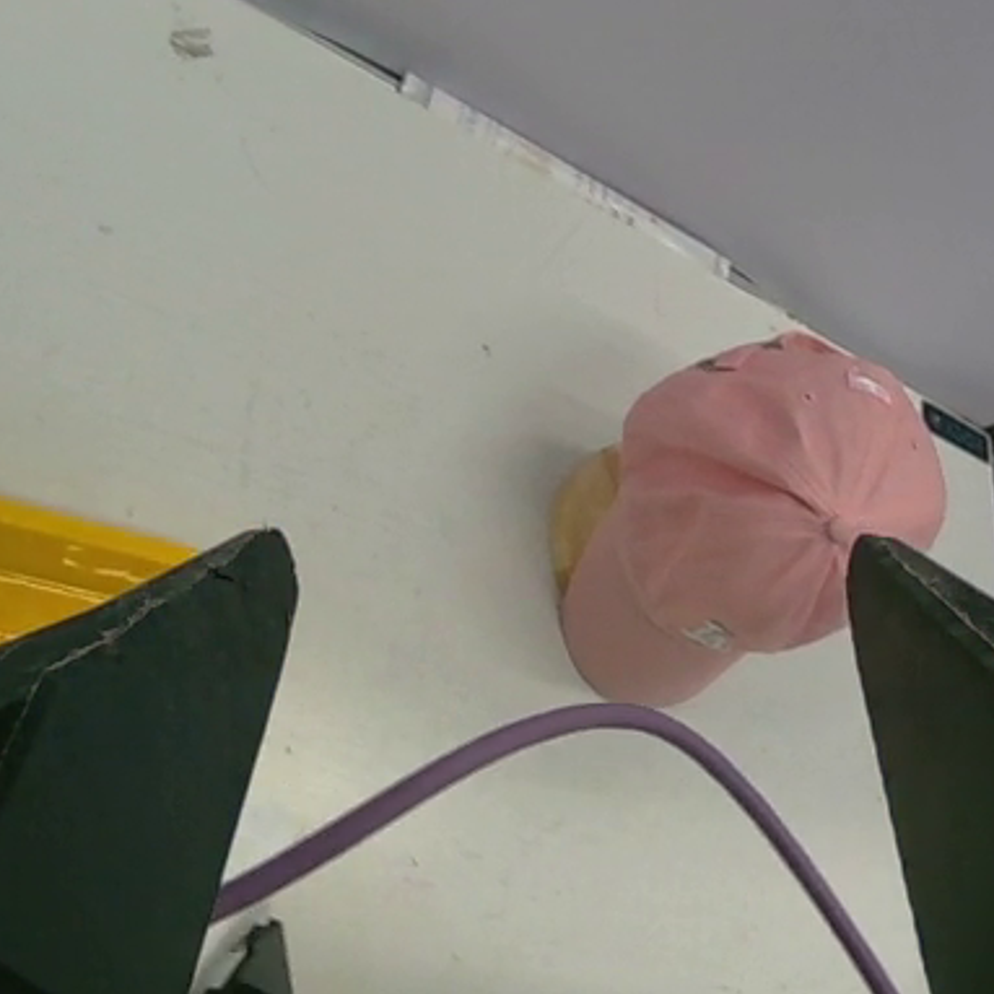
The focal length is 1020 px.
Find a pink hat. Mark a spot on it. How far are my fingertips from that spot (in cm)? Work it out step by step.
Where the fingertips would meet: pixel (566, 558), depth ≈ 14.9 cm
Pink hat: pixel (782, 447), depth ≈ 53.0 cm
Forward = object depth - fingertip depth = 53.0 - 14.9 = 38.1 cm
Right of the fingertips ≈ 9.8 cm
Down from the fingertips ≈ -1.4 cm
Distance = sqrt(forward^2 + right^2 + down^2) = sqrt(38.1^2 + 9.8^2 + (-1.4)^2) = 39.4 cm
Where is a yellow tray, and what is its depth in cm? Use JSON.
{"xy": [48, 564], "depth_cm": 47.1}
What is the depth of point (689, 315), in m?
0.841
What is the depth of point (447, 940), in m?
0.553
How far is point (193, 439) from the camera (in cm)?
56.0
